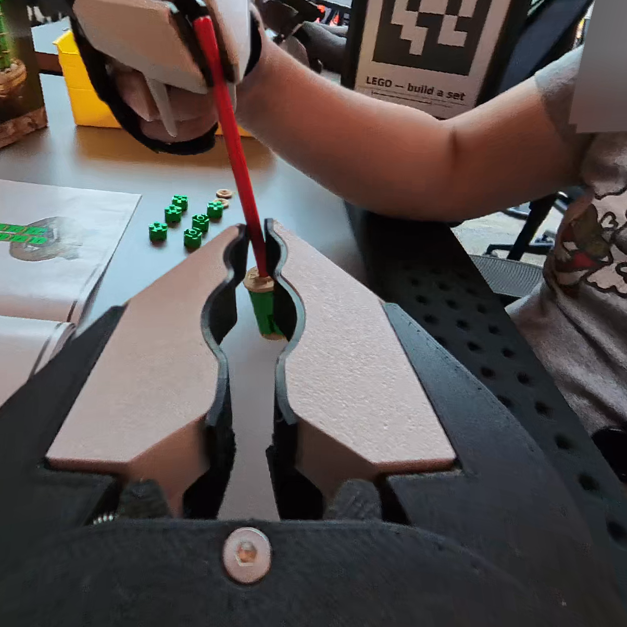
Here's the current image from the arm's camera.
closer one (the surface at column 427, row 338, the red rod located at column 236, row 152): The surface at column 427, row 338
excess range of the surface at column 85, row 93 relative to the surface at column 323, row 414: 16 in
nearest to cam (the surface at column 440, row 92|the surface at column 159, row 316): The surface at column 159, row 316
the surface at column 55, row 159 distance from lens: 17 in
